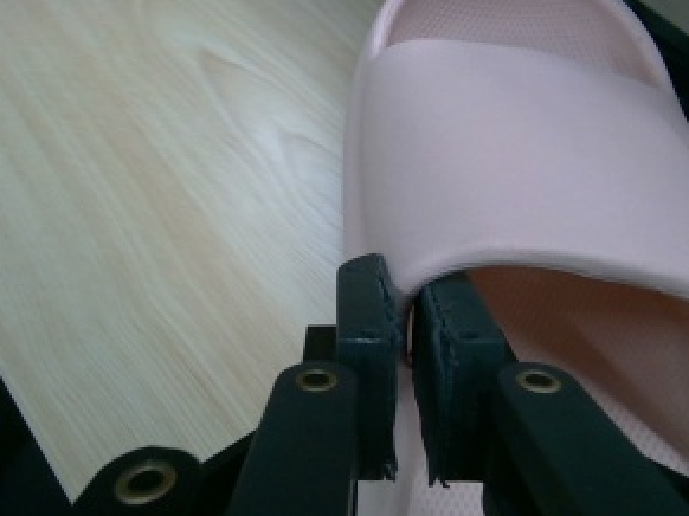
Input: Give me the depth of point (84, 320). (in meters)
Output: That's 0.182m.
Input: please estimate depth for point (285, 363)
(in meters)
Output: 0.173m, roughly.
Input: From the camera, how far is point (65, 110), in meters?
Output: I'd say 0.216m.
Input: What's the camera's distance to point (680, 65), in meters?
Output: It's roughly 0.196m from the lens.
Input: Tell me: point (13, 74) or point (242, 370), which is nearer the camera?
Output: It's point (242, 370).
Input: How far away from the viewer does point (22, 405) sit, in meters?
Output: The camera is 0.173m from point (22, 405).
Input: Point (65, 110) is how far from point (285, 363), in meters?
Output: roughly 0.143m
